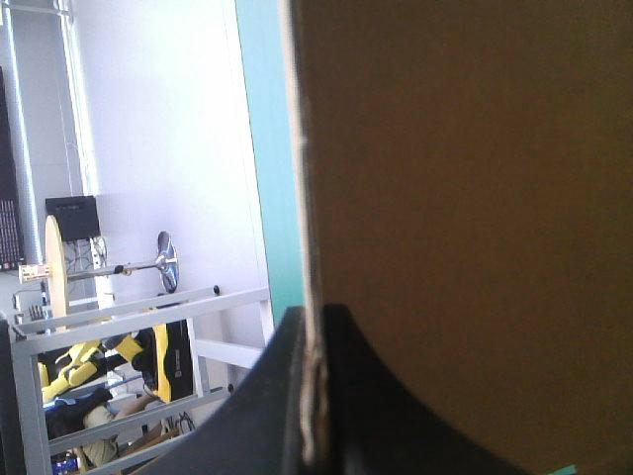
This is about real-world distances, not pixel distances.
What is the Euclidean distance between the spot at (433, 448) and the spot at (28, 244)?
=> 489.8cm.
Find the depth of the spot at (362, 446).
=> 6.3cm.
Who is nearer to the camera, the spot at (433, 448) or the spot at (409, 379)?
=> The spot at (433, 448).
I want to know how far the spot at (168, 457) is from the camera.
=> 6.2cm.
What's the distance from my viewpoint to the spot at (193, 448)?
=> 6.4cm.
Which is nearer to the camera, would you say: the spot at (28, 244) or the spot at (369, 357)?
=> The spot at (369, 357).
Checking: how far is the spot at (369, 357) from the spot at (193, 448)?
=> 3.7cm.
